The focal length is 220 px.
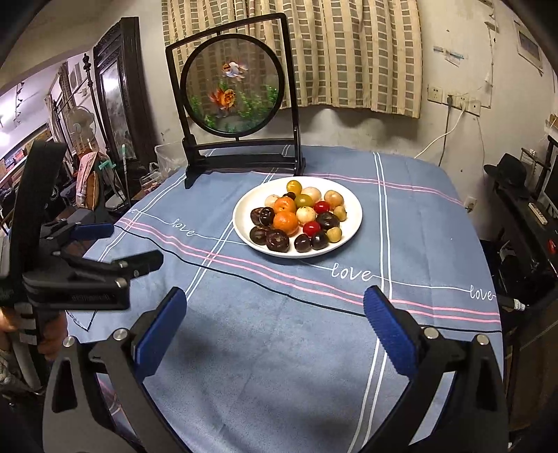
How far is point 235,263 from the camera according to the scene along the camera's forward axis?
373mm

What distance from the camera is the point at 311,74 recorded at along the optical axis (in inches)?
32.92

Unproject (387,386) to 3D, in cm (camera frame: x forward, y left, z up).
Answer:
(18.1, -13.6, -19.4)

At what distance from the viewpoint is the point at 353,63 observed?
2.353 feet

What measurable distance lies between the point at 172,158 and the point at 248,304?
1199mm

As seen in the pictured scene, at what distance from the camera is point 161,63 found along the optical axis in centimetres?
104.0

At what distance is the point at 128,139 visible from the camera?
1.32 meters

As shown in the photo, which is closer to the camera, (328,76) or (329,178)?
(329,178)

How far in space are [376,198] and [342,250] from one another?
176mm

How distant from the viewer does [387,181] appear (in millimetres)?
485

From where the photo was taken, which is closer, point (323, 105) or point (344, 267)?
point (344, 267)

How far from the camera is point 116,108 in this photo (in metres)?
1.16

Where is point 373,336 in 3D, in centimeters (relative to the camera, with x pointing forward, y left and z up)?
(23.8, -12.9, -14.4)

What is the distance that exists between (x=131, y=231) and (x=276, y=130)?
3.274 feet

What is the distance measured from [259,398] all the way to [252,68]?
0.64 m

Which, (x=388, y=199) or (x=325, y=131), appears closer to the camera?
(x=388, y=199)

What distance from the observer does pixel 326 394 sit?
19.1 centimetres

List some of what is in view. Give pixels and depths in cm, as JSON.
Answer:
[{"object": "plate", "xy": [352, 230], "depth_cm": 36.1}, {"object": "fruits", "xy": [285, 221], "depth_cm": 38.1}]
